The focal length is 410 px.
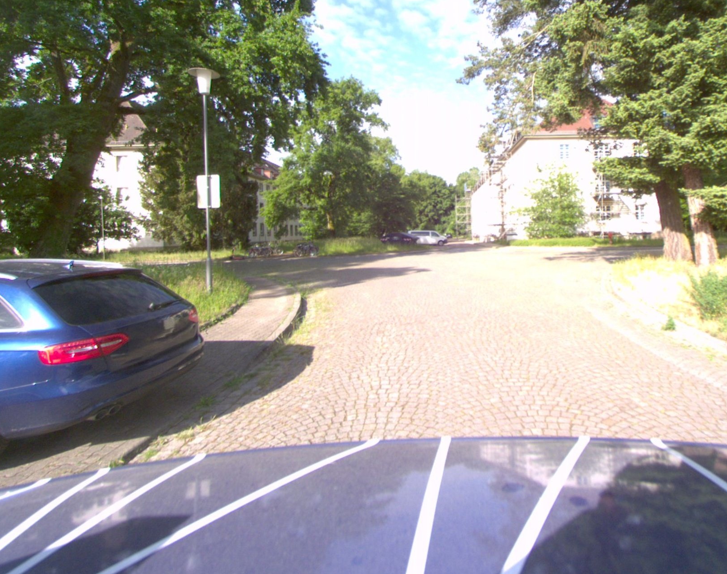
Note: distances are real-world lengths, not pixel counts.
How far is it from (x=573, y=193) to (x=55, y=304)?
3893 centimetres

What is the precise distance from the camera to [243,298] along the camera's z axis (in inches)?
441

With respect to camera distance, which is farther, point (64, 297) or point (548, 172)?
point (548, 172)

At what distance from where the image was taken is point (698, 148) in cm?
781

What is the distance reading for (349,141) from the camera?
52009 millimetres

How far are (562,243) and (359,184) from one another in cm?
2788

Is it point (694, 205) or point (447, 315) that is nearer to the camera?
point (447, 315)

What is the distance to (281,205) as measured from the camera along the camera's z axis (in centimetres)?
5193

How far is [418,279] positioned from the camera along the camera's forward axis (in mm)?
14895

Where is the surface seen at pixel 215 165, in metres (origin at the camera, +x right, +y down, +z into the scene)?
(-6.51, -5.64, 19.89)

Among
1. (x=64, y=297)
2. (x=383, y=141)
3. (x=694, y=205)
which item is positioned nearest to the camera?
(x=64, y=297)

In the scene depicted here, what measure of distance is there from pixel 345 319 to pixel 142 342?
5.07 m

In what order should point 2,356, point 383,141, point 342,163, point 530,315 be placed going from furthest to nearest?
point 383,141, point 342,163, point 530,315, point 2,356

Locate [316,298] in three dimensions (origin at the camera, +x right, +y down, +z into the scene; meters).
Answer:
(-1.18, 0.29, 12.17)

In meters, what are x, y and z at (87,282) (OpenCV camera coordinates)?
(-2.63, -0.09, 4.73)

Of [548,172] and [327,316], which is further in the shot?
[548,172]

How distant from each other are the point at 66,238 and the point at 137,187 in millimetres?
20744

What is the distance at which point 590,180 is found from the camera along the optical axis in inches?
1583

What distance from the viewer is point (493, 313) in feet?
26.9

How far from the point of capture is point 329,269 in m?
20.9

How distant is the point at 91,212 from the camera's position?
126 ft

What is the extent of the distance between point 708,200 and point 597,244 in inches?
1003

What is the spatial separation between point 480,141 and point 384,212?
2063 inches
